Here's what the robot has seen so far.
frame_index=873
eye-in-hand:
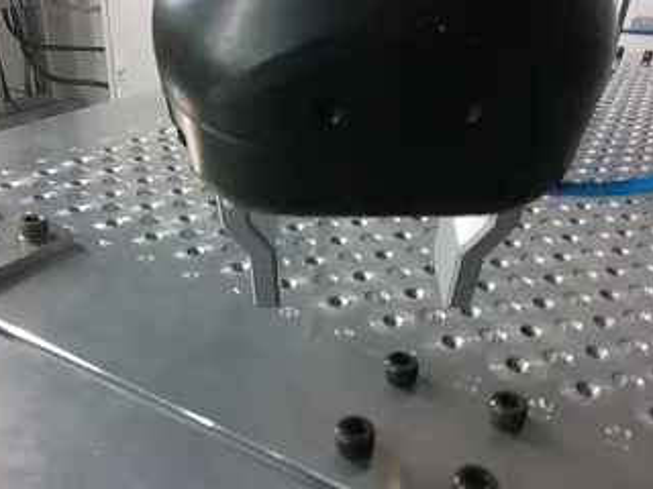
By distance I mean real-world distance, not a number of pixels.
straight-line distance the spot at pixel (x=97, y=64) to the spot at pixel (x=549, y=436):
208.7 cm
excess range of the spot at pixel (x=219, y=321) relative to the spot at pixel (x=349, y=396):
2.6 cm
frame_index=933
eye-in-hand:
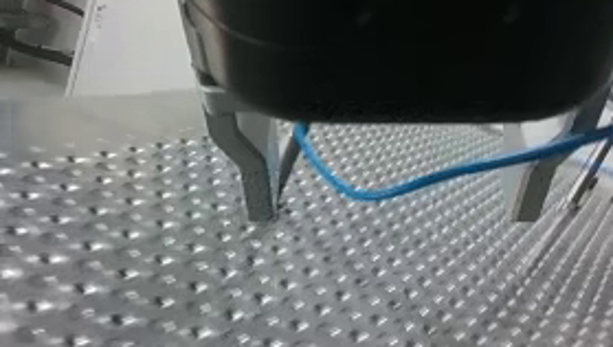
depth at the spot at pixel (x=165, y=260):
28.5 cm
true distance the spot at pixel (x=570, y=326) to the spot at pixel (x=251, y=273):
19.6 cm
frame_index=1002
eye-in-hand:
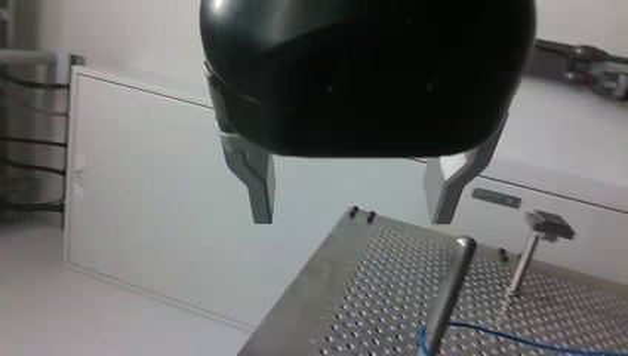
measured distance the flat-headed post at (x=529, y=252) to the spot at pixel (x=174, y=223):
112.2 cm
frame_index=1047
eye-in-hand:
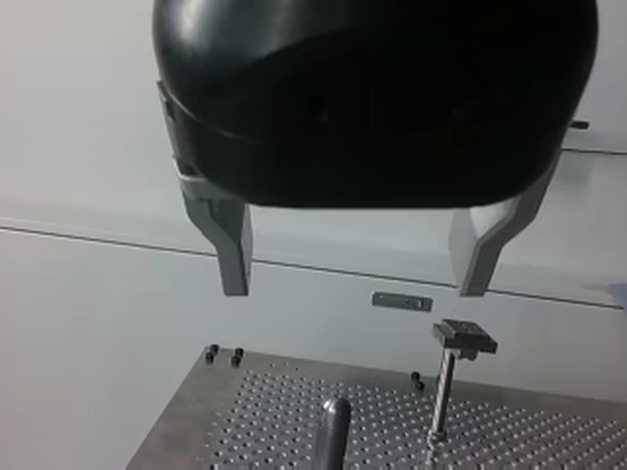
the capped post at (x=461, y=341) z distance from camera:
49.3 cm
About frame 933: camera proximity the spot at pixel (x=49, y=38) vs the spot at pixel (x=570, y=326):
the spot at pixel (x=570, y=326)
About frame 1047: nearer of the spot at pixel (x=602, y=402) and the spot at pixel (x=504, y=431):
the spot at pixel (x=504, y=431)
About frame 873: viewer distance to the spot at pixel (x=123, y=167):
29.8 cm
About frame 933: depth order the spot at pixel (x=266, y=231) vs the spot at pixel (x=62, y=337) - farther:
the spot at pixel (x=266, y=231)
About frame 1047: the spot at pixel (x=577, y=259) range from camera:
128.4 cm
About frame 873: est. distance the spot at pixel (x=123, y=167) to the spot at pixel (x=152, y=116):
8.1 cm
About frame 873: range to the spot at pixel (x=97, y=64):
198.8 cm
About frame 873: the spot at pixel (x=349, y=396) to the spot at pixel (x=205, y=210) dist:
12.4 cm
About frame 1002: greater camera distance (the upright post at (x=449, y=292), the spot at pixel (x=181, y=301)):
the spot at pixel (x=181, y=301)
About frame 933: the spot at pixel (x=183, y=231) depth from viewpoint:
31.0 cm
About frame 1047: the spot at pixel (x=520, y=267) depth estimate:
129.1 cm
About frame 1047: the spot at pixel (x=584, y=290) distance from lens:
120.5 cm
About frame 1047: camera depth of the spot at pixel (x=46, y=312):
117.9 cm
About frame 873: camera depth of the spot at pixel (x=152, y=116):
36.9 cm
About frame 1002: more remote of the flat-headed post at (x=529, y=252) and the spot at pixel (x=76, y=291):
the spot at pixel (x=76, y=291)
